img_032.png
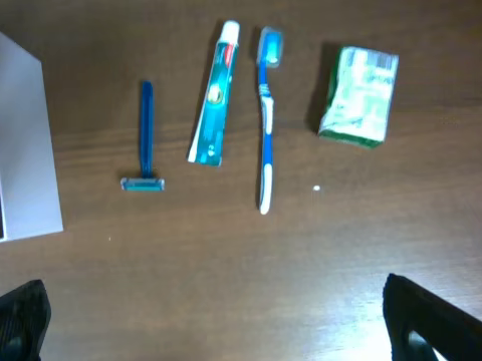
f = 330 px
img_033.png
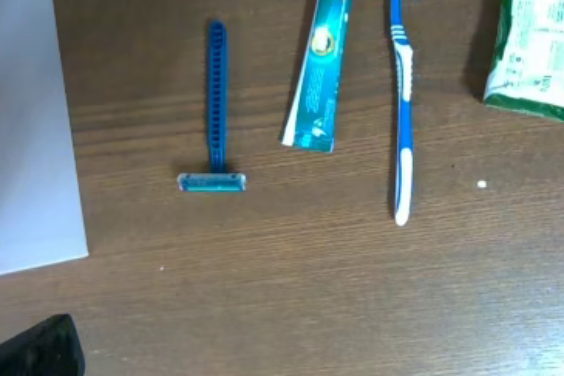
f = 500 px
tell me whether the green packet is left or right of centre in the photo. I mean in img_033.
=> right
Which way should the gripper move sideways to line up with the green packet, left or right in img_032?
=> right
